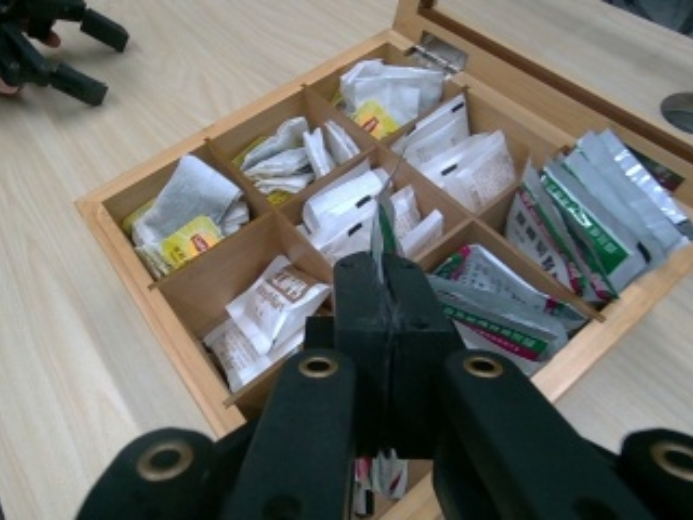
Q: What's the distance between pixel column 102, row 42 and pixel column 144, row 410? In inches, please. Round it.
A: ~15in
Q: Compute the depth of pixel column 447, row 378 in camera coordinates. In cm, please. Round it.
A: ~7cm
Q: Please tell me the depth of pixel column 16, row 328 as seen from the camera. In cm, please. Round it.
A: ~29cm
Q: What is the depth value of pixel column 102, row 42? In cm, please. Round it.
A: ~44cm
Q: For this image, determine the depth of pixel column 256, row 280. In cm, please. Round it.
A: ~27cm
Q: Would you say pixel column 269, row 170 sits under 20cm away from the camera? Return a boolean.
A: false
